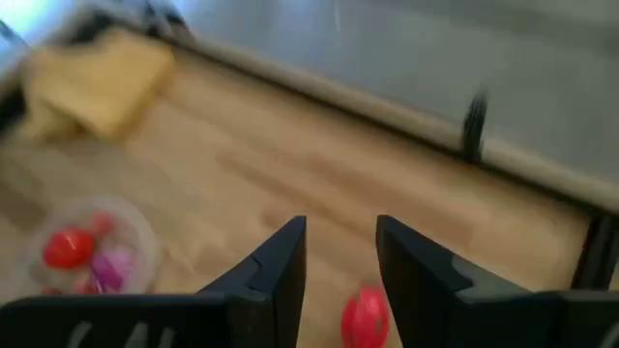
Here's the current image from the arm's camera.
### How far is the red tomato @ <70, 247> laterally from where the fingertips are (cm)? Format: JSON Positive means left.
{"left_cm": 31.6}

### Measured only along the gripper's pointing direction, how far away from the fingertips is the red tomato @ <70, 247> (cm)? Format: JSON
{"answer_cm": 23.4}

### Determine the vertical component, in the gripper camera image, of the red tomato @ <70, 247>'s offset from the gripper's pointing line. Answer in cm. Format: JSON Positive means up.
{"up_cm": -16.4}

